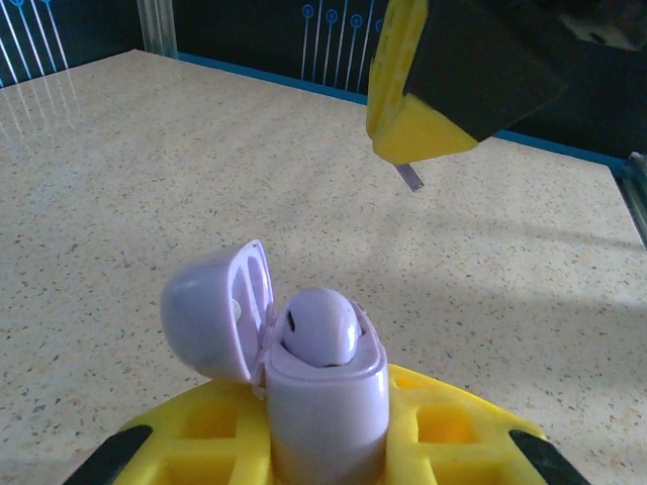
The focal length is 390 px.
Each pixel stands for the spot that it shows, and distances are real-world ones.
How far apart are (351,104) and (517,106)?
427 mm

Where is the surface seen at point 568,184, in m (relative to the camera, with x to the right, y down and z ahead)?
(0.270, -0.063, 0.429)

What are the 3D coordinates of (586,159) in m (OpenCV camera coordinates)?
(0.349, -0.110, 0.516)

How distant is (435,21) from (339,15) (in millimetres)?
495

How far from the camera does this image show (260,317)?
0.243 ft

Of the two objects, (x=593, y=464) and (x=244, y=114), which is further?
(x=244, y=114)

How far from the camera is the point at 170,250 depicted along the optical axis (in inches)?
11.14

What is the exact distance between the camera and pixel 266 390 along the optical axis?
0.198ft

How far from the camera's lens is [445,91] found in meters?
0.134

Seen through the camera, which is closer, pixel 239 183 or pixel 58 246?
pixel 58 246

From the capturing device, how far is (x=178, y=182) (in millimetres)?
350

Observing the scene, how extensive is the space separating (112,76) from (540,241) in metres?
0.555

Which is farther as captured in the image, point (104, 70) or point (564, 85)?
point (104, 70)

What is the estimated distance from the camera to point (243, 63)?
639 mm

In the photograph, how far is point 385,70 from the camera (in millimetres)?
168

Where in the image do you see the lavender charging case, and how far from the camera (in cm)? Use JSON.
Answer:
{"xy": [326, 404], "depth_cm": 5.5}

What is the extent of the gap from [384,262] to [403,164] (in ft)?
0.445

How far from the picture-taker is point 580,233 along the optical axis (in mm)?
356
